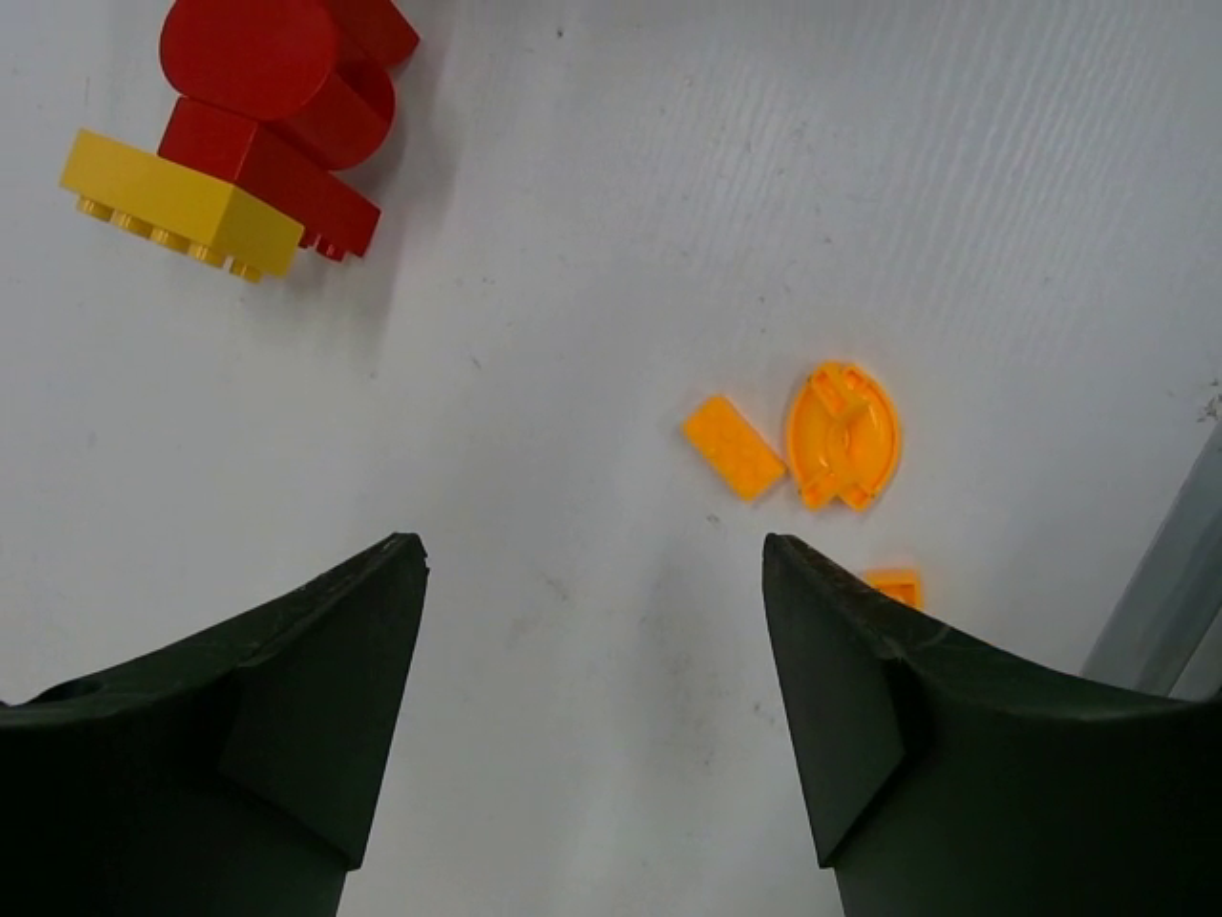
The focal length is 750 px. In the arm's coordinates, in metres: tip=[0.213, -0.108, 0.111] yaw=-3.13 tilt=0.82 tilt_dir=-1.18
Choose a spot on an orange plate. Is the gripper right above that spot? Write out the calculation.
Orange plate: at (736, 446)
Where the gripper would land: (714, 478)
Offset right in the picture ~ 0.009 m
Offset up in the picture ~ 0.012 m
Picture right, in the arm's axes = (cos(yaw), sin(yaw)) = (cos(-3.13), sin(-3.13)) = (-1.000, -0.012)
Picture up, in the arm's axes = (-sin(yaw), cos(yaw)) = (0.012, -1.000)
Move = offset right * picture right + offset up * picture up = 0.009 * (-1.000, -0.012) + 0.012 * (0.012, -1.000) = (-0.009, -0.012) m
Target = tip + move = (0.213, -0.108) + (-0.009, -0.012) = (0.204, -0.120) m
Length of the move = sqrt((-0.009)**2 + (-0.012)**2) = 0.015 m
Lined up (within 0.02 m)? 0.015 < 0.02, so yes
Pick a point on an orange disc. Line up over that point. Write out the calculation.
Orange disc: at (844, 436)
Where the gripper would land: (714, 478)
Offset right in the picture ~ 0.041 m
Offset up in the picture ~ 0.016 m
Picture right, in the arm's axes = (cos(yaw), sin(yaw)) = (cos(-3.13), sin(-3.13)) = (-1.000, -0.012)
Picture up, in the arm's axes = (-sin(yaw), cos(yaw)) = (0.012, -1.000)
Move = offset right * picture right + offset up * picture up = 0.041 * (-1.000, -0.012) + 0.016 * (0.012, -1.000) = (-0.041, -0.016) m
Target = tip + move = (0.213, -0.108) + (-0.041, -0.016) = (0.172, -0.124) m
Length of the move = sqrt((-0.041)**2 + (-0.016)**2) = 0.044 m
Already lined up (within 0.02 m)? 0.044 >= 0.02, so no
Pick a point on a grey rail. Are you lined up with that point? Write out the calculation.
Grey rail: at (1169, 593)
Where the gripper would land: (714, 478)
Offset right in the picture ~ 0.128 m
Offset up in the picture ~ -0.026 m
Picture right, in the arm's axes = (cos(yaw), sin(yaw)) = (cos(-3.13), sin(-3.13)) = (-1.000, -0.012)
Picture up, in the arm's axes = (-sin(yaw), cos(yaw)) = (0.012, -1.000)
Move = offset right * picture right + offset up * picture up = 0.128 * (-1.000, -0.012) + (-0.026) * (0.012, -1.000) = (-0.128, 0.024) m
Target = tip + move = (0.213, -0.108) + (-0.128, 0.024) = (0.085, -0.084) m
Length of the move = sqrt((-0.128)**2 + 0.024**2) = 0.130 m
Lined up (within 0.02 m)? 0.130 >= 0.02, so no
